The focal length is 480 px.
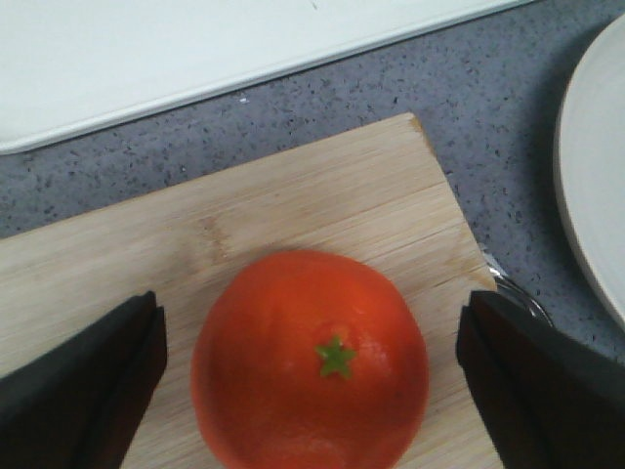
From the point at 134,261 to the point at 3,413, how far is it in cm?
11.7

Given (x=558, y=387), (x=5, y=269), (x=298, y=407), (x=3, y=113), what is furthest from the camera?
(x=3, y=113)

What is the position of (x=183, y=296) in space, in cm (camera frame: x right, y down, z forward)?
(-4.7, 3.0, 17.5)

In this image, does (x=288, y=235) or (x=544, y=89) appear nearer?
(x=288, y=235)

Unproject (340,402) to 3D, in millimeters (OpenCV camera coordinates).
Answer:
(7, 48, 122)

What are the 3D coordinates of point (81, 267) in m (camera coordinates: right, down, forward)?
(-0.083, 0.019, 0.172)

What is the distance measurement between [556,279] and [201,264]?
0.503 ft

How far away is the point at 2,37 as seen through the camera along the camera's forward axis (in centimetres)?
20.5

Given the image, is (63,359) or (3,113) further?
(3,113)

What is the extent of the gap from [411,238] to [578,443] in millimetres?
124

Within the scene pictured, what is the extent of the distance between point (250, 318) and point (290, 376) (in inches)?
0.76

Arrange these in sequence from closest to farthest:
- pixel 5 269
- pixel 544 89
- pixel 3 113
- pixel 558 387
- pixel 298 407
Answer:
pixel 558 387 < pixel 298 407 < pixel 5 269 < pixel 3 113 < pixel 544 89

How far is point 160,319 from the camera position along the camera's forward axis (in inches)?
4.15

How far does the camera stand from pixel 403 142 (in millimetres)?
202

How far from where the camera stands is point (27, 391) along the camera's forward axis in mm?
67

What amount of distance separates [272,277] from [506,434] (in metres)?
0.073

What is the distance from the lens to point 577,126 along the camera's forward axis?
227 mm

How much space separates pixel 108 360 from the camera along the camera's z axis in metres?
0.084

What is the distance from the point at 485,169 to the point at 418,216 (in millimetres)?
52

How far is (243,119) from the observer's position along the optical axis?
0.211m

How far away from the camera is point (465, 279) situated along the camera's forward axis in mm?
190

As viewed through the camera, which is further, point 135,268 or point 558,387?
point 135,268

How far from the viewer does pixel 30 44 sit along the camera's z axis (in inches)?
8.11
